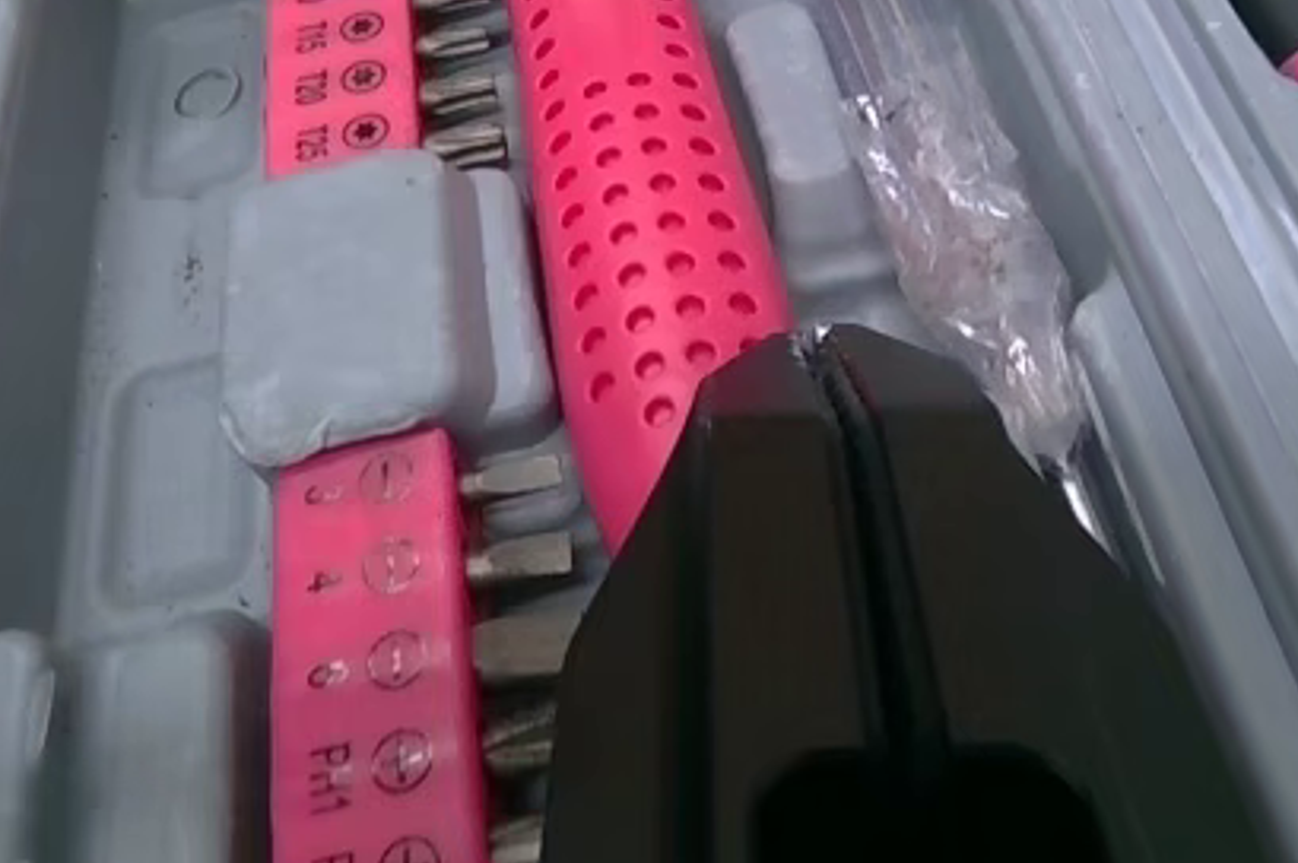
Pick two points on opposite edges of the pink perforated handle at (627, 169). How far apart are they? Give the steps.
Physical span ~ 2.0 cm
Endpoints: (535, 185), (738, 151)
Apparent span = sqrt((738 - 535)**2 + (185 - 151)**2) = 206 px
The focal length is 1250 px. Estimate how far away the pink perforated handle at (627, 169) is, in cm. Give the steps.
Depth = focal length * physical span / apparent span = 1250 * 2.0 / 206 = 12.1 cm
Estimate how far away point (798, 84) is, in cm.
13.3
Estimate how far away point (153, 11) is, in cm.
15.7
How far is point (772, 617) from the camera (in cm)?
6.5
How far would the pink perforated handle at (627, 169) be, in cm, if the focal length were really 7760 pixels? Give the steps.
Depth = focal length * physical span / apparent span = 7760 * 2.0 / 206 = 75.3 cm
